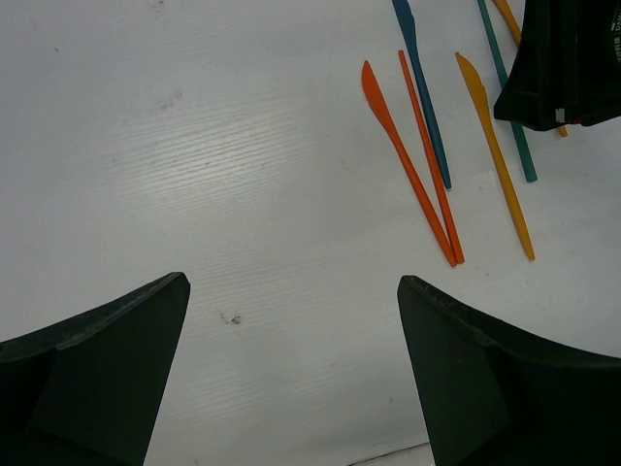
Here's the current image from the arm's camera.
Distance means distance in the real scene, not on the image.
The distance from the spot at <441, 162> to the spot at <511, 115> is 63 mm.
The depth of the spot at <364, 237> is 310 mm.
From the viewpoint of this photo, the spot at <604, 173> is 323 mm away.
